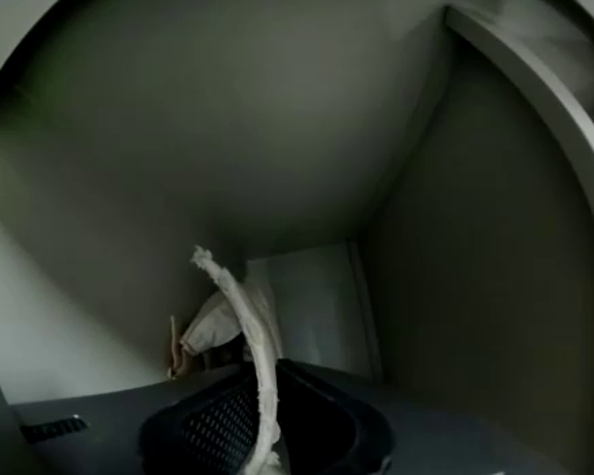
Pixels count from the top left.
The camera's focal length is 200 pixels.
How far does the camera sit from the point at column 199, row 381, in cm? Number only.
6.8
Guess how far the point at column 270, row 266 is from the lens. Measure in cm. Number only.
33.4
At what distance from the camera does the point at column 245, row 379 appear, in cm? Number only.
8.3
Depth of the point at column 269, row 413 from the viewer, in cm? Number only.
8.4
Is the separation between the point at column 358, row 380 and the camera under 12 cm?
yes
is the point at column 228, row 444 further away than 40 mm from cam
yes
